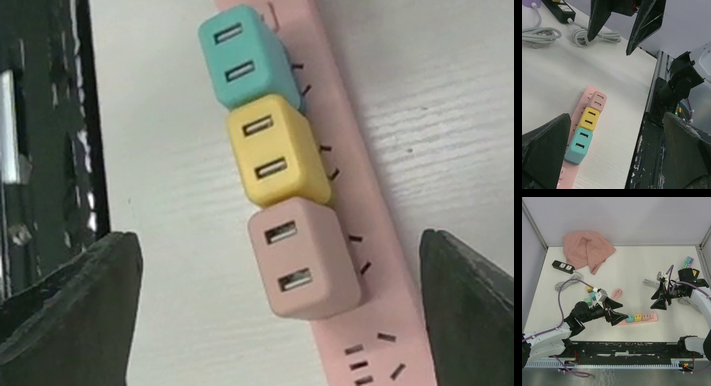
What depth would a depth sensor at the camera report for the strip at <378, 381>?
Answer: It's 0.273 m away.
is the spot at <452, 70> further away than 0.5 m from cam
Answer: nope
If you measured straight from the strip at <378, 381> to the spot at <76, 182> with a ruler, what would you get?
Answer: 0.199 m or so.
